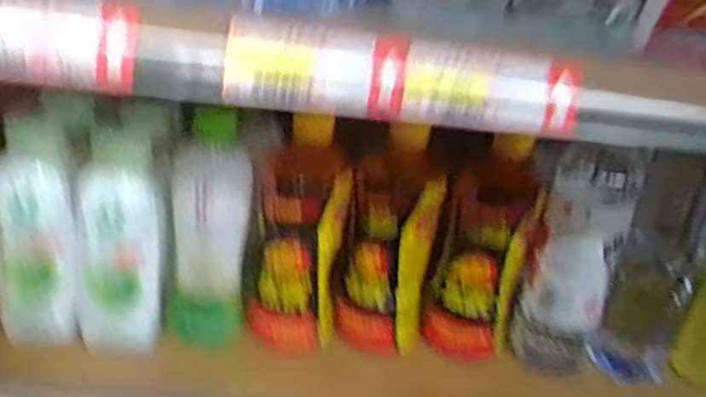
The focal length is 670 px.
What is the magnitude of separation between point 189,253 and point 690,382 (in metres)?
0.43

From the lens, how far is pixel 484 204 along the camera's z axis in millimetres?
499

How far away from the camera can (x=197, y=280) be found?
1.655 feet

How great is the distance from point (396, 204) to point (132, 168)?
189 mm

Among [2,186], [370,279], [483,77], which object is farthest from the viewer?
[370,279]

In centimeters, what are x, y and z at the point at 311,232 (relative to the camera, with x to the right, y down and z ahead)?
(-3.1, 2.5, 49.8)

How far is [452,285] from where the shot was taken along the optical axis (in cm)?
53.6

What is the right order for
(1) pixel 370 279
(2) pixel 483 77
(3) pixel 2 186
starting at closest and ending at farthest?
(2) pixel 483 77, (3) pixel 2 186, (1) pixel 370 279

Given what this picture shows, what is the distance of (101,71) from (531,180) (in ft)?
0.98

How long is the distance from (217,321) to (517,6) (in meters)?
0.32

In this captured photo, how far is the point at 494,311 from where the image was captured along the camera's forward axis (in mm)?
537

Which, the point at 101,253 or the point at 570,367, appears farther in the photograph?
the point at 570,367

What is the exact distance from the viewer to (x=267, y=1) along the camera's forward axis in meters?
0.39

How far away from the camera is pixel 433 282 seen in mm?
539

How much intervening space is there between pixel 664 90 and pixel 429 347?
0.28m

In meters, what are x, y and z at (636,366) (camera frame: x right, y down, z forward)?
(0.240, 0.143, 0.571)

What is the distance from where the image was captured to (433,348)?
56.5 cm

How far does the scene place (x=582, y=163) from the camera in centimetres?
47.7

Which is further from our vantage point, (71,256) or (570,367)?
(570,367)

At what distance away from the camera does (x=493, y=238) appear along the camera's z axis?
50.9cm

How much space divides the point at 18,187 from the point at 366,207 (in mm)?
244

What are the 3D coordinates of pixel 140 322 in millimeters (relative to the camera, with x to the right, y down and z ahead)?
(-159, 93, 504)

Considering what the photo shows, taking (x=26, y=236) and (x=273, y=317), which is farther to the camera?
(x=273, y=317)
